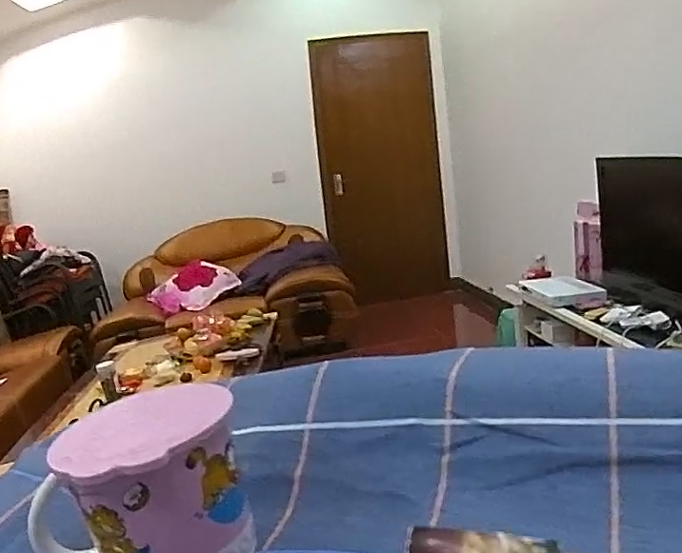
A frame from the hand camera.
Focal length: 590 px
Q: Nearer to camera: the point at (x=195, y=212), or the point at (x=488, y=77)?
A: The point at (x=488, y=77)
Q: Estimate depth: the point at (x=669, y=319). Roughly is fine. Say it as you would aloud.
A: One hundred fifty-five centimetres
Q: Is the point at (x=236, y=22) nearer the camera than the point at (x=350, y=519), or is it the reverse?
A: The point at (x=350, y=519)
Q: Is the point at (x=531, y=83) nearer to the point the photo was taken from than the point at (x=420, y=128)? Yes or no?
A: Yes
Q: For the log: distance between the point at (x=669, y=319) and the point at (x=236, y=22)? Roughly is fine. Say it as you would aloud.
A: Three hundred seventy-seven centimetres
